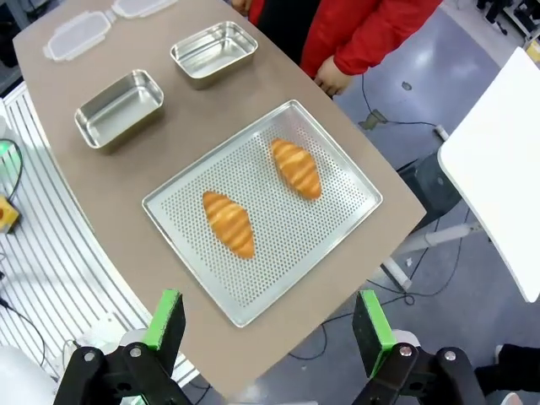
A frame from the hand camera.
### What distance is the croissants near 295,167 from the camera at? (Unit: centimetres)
58.5 cm, roughly.

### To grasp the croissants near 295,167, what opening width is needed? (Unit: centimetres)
6.6 cm, roughly.

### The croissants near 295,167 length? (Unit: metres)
Approximately 0.127 m.

